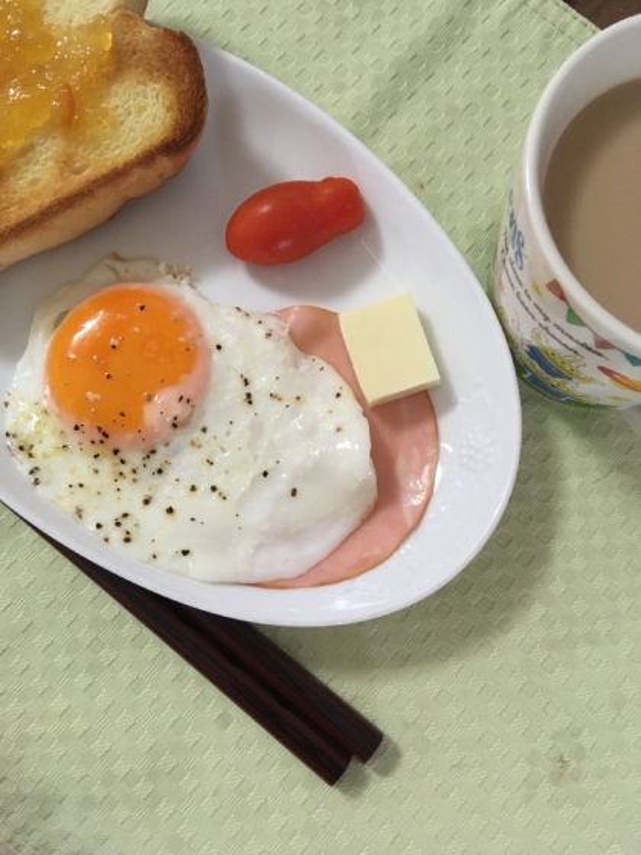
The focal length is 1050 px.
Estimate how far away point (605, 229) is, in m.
0.207
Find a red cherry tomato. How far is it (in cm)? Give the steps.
Location: (293, 220)
Opposite edges: (226, 241), (362, 197)
Apparent size = √((362 − 226)² + (241 − 197)²) = 143 px
Real size ≈ 3.3 cm
Distance = focal length × real size / apparent size = 1050 × 3.3 / 143 = 24.2 cm
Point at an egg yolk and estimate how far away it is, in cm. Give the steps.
Location: (127, 367)
Opposite edges: (61, 423), (191, 310)
Apparent size = √((191 − 61)² + (423 − 310)²) = 172 px
Real size ≈ 4.0 cm
Distance = focal length × real size / apparent size = 1050 × 4.0 / 172 = 24.4 cm
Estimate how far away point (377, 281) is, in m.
0.256
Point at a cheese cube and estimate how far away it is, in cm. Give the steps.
Location: (388, 348)
Opposite edges: (371, 304), (406, 394)
Apparent size = √((406 − 371)² + (394 − 304)²) = 97 px
Real size ≈ 2.2 cm
Distance = focal length × real size / apparent size = 1050 × 2.2 / 97 = 23.8 cm
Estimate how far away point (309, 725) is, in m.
0.244
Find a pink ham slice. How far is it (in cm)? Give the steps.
Location: (386, 452)
Opposite edges: (331, 312), (386, 556)
Apparent size = √((386 − 331)² + (556 − 312)²) = 250 px
Real size ≈ 6.0 cm
Distance = focal length × real size / apparent size = 1050 × 6.0 / 250 = 25.2 cm
